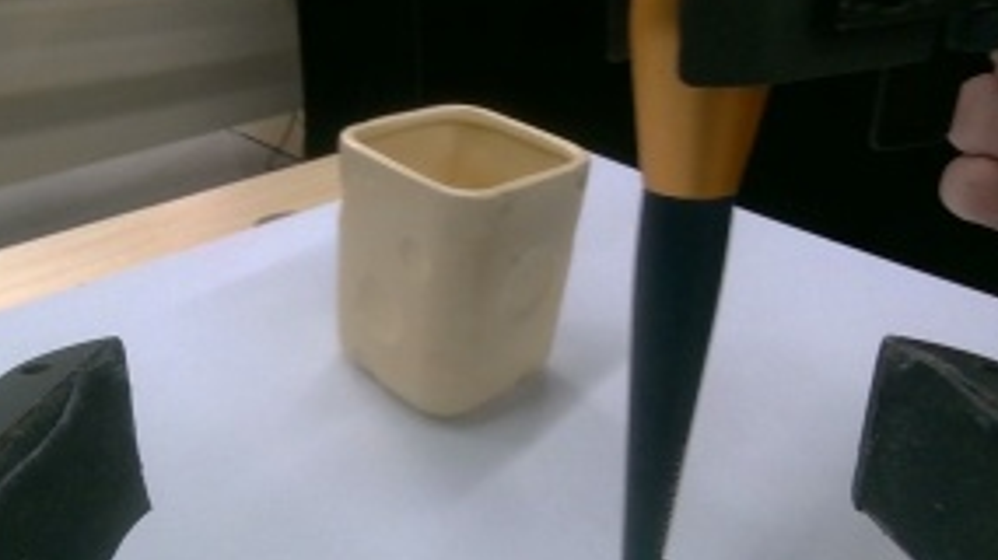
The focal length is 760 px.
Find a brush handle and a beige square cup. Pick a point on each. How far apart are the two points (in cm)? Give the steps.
Brush handle: at (670, 369), depth ≈ 15.9 cm
Beige square cup: at (463, 253), depth ≈ 27.8 cm
Gap across the image ≈ 5.0 cm
Depth gap = 27.8 - 15.9 = 11.9 cm
Straight-line distance = √(gap across the image² + depth gap²) = √(5.0² + 11.9²) = 12.9 cm
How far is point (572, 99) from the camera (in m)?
0.977
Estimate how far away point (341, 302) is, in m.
0.336
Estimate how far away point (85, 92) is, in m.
1.473
